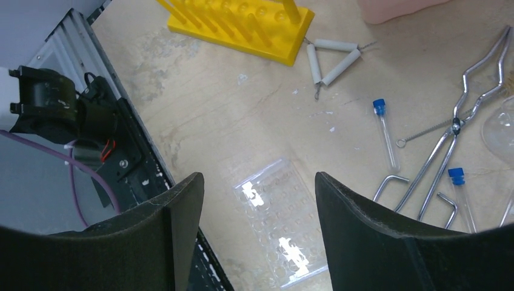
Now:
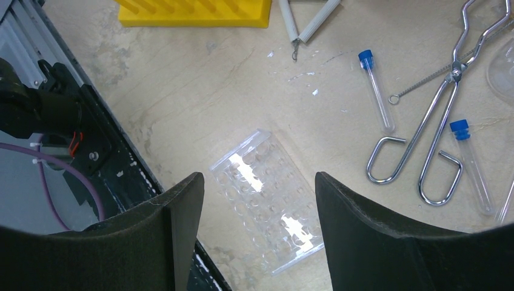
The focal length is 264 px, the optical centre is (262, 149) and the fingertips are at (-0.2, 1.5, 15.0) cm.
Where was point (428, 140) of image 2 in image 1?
[428, 182]
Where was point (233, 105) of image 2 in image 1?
[257, 132]
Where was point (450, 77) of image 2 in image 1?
[450, 130]
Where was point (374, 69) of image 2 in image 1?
[385, 116]
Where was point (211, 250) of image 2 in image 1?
[224, 261]
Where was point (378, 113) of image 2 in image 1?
[386, 154]
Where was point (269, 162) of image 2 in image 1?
[285, 187]
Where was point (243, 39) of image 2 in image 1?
[272, 75]
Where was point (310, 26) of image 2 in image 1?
[332, 72]
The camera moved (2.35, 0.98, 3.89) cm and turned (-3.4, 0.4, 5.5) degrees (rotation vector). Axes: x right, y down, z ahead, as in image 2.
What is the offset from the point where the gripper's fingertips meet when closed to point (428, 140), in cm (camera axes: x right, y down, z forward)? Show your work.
In image 1: (428, 182)
Lens distortion: small
Without the rotation = (428, 182) rotated by (3.4, -0.4, -5.5) degrees = (426, 150)
Disparity in y = 150 - 140 = 10 px
Pixels from centre = 150 - 149 = 1 px
Depth = (focal length * move down - pixels from centre * move ahead) / disparity = (264 * 0.98 - 1 * 3.89) / 10 = (258.72 - 3.89) / 10 = 254.83 / 10 = 25.5 cm
Right of the camera ≈ 16.3 cm
Down from the camera ≈ -0.9 cm
From the fingertips = (right, down, depth) - fingertips = (16.3, -0.9, 25.5) - (-0.2, 1.5, 15.0) = (16.5, -2.4, 10.5) cm
Would the fingertips close on that exact spot? no
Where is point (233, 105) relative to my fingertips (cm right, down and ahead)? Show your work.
In image 1: (257, 132)
Lens distortion: small
Without the rotation = (257, 132) rotated by (3.4, -0.4, -5.5) degrees = (253, 117)
Disparity in x = 253 - 233 = 20 px
Pixels from centre = 253 - 262 = -9 px
Depth = (focal length * move right - pixels from centre * move ahead) / disparity = (264 * 2.35 - (-9) * 3.89) / 20 = (620.4 - (-35.01)) / 20 = 655.41 / 20 = 32.8 cm
Right of the camera = (x - centre x) * depth / focal length = (233 - 262) * 32.8 / 264 = -3.6 cm
Down from the camera = (y - centre y) * depth / focal length = (105 - 149) * 32.8 / 264 = -5.5 cm
From the fingertips = (right, down, depth) - fingertips = (-3.6, -5.5, 32.8) - (-0.2, 1.5, 15.0) = (-3.4, -7.0, 17.8) cm
Would the fingertips close on that exact spot? no
